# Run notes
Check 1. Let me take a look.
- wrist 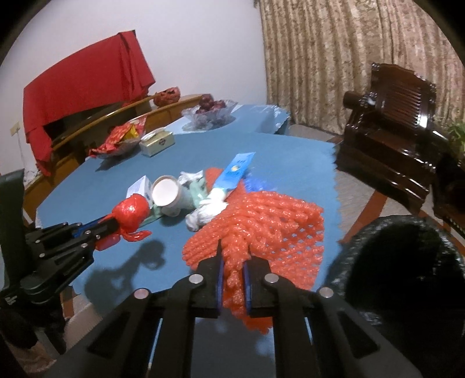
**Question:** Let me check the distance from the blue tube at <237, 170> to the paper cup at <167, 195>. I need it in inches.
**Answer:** 5.4

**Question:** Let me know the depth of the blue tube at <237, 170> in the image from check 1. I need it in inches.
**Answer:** 13.2

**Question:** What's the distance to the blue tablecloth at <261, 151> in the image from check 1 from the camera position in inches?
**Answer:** 19.4

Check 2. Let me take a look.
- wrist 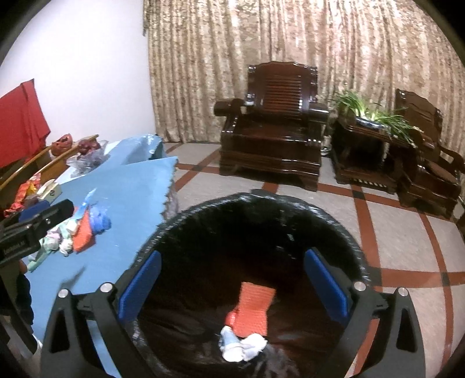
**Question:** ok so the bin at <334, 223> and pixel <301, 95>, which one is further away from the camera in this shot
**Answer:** pixel <301, 95>

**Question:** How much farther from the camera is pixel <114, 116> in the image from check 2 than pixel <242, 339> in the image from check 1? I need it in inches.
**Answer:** 60.6

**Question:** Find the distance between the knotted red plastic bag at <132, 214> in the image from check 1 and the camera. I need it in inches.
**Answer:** 7.2

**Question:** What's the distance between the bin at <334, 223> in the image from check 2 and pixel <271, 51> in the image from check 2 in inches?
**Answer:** 75.9

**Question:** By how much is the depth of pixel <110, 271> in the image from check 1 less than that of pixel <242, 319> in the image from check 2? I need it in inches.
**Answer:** 3.9

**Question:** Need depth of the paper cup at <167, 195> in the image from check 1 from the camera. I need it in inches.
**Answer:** 10.9

